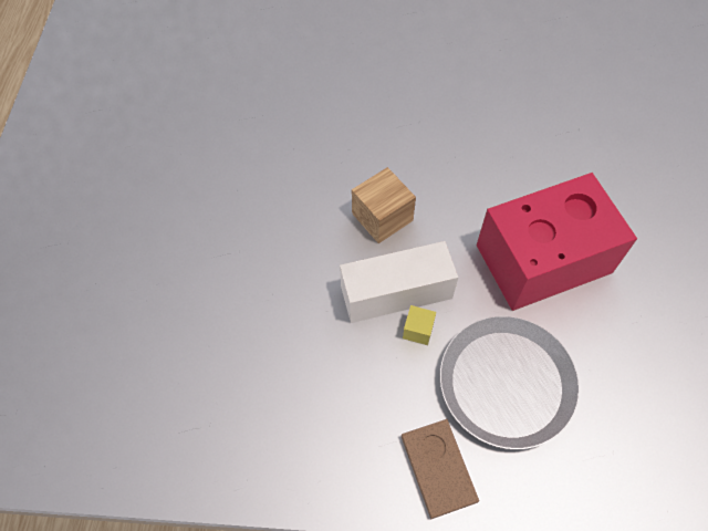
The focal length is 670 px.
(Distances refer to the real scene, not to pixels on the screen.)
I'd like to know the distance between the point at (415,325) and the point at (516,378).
0.11 meters
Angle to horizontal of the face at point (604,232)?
0°
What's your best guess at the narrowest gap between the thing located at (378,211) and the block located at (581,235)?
0.08 meters
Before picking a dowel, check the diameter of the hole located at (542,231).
0.03 meters
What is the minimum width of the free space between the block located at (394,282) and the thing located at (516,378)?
0.04 meters
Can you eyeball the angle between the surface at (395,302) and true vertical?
0°
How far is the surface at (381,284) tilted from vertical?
90°
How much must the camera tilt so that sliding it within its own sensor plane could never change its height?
28°
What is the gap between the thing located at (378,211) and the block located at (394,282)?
0.04 meters
